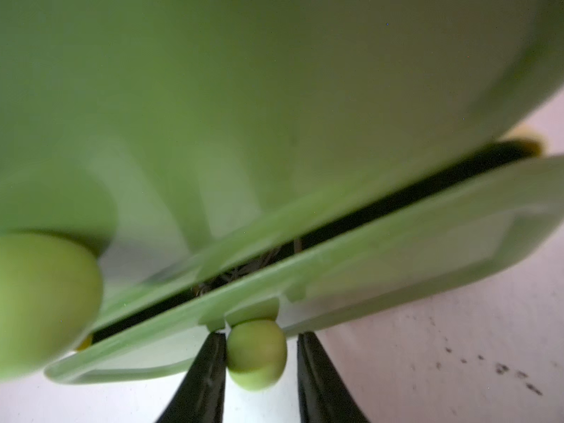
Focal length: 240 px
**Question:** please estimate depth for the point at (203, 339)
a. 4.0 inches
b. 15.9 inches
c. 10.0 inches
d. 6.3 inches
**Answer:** a. 4.0 inches

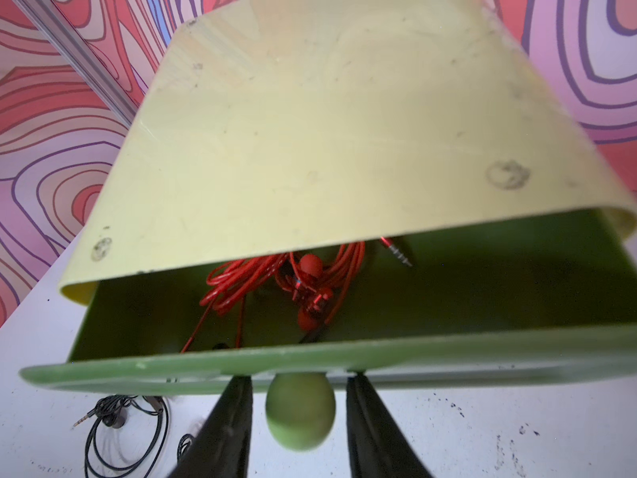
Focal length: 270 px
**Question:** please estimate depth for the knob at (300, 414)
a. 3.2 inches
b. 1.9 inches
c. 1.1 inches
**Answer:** a. 3.2 inches

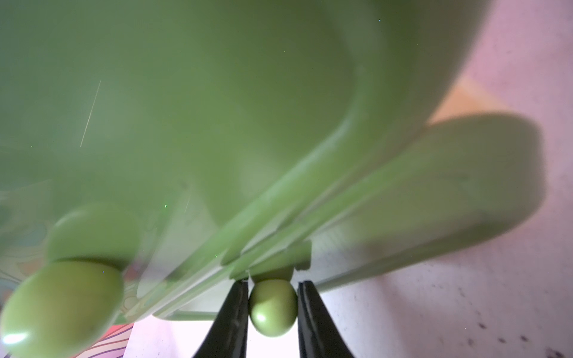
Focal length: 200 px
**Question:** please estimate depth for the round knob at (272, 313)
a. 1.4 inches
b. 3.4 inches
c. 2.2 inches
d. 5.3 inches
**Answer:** b. 3.4 inches

